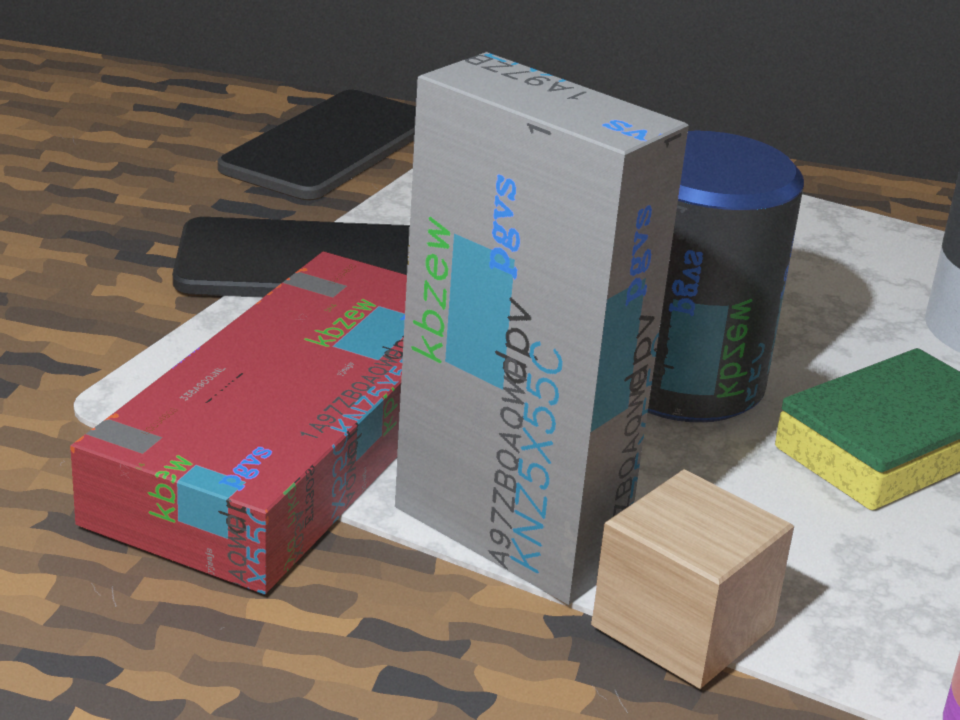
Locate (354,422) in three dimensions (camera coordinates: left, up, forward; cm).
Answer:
(4.8, -2.4, 63.7)

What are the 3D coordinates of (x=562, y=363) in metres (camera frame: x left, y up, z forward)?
(-0.028, -0.001, 0.568)

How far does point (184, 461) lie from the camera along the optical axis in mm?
607

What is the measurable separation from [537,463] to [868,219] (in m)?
0.401

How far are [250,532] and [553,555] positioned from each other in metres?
0.110

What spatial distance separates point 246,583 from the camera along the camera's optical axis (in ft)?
1.981

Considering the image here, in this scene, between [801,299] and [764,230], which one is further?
[801,299]

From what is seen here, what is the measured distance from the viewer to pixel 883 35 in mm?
1170

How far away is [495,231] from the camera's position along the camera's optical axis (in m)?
0.566

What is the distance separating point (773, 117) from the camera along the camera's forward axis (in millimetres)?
1217

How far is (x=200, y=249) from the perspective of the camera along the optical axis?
2.680 feet

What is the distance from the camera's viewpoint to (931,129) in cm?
119.5

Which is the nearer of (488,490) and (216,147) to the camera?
(488,490)

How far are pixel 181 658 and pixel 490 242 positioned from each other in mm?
180

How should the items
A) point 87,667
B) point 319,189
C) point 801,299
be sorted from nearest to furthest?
point 87,667, point 801,299, point 319,189

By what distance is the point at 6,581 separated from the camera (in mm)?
603

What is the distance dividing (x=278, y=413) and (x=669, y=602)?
0.171 metres
